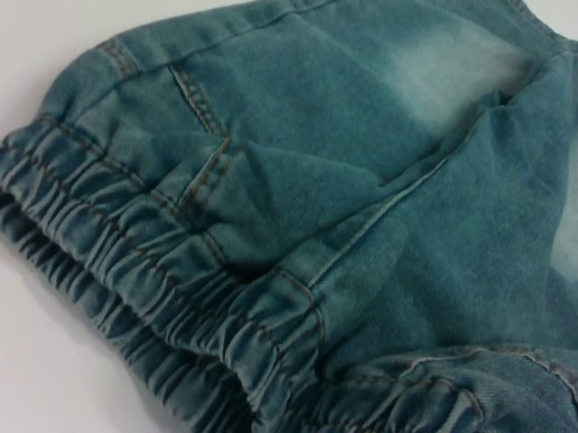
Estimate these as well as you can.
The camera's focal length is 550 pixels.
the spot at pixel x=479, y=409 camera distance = 204 mm.
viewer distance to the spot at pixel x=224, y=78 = 306 mm.
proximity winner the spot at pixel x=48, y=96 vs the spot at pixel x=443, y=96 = The spot at pixel x=48, y=96.
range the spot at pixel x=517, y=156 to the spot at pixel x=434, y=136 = 51 mm.
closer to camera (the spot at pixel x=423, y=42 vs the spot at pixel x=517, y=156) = The spot at pixel x=517, y=156.
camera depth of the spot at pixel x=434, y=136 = 357 mm.
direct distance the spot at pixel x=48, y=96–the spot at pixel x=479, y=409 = 221 mm.
